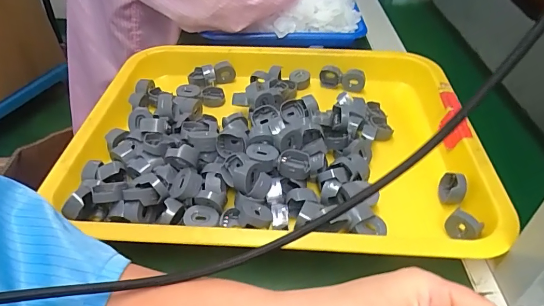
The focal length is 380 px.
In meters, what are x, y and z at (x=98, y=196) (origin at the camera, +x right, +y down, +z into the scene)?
(-0.137, 0.034, 0.299)

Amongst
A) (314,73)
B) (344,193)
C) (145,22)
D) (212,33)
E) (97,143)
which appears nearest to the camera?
(344,193)

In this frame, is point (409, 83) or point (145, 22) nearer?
point (409, 83)

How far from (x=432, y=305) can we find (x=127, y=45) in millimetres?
605

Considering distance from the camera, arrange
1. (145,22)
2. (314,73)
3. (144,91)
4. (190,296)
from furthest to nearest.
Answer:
(145,22) → (314,73) → (144,91) → (190,296)

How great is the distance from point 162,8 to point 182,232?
14.48 inches

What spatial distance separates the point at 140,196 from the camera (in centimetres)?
30.0

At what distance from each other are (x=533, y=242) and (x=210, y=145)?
0.837 feet

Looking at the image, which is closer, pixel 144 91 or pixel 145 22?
pixel 144 91

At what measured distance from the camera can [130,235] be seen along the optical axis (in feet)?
0.927

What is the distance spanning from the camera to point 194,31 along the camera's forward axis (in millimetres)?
547

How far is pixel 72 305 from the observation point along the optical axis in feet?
0.675

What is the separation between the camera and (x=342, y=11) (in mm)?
537

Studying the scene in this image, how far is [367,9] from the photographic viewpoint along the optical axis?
25.72 inches

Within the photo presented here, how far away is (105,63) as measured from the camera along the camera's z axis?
2.233 feet

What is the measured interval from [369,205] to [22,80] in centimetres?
165.0

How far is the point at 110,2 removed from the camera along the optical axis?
58.6 cm

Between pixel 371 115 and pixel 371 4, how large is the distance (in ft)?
1.087

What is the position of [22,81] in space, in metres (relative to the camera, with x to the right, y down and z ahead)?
(-0.997, -0.284, 1.516)

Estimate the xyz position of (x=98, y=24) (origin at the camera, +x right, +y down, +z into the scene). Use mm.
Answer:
(-290, -215, 633)

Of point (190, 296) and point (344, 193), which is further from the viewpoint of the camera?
point (344, 193)

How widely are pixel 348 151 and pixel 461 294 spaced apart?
0.605 feet

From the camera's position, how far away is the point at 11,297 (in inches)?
7.24
